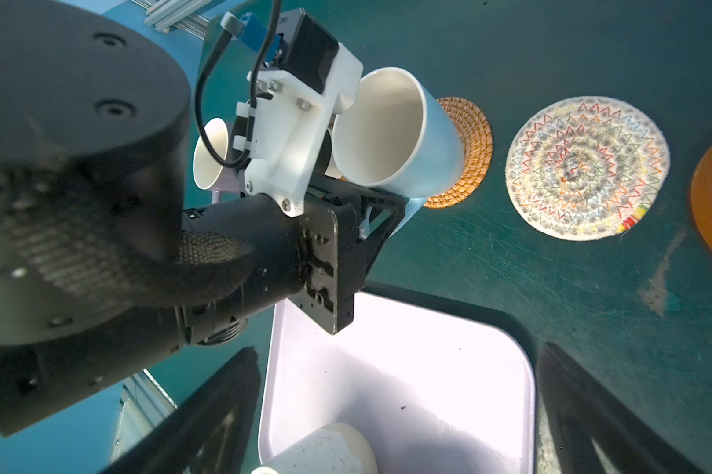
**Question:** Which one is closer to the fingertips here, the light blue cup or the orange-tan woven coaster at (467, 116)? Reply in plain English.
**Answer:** Closer one's the light blue cup.

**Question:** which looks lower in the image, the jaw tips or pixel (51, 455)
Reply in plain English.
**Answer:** Pixel (51, 455) is lower in the image.

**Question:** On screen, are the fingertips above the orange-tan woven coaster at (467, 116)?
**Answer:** No.

